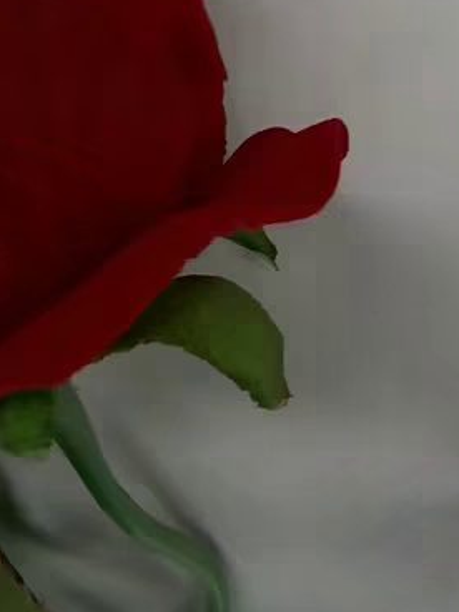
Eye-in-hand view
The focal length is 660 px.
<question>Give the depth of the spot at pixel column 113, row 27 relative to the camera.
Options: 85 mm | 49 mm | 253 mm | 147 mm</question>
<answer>85 mm</answer>
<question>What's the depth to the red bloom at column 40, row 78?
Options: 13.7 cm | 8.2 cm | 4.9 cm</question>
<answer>8.2 cm</answer>
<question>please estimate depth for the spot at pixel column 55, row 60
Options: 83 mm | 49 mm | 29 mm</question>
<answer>83 mm</answer>
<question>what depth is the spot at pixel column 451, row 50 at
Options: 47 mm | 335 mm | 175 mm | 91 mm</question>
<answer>91 mm</answer>
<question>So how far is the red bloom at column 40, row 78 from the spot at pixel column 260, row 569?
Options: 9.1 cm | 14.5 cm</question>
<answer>9.1 cm</answer>
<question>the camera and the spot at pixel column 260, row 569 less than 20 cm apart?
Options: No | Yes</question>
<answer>Yes</answer>
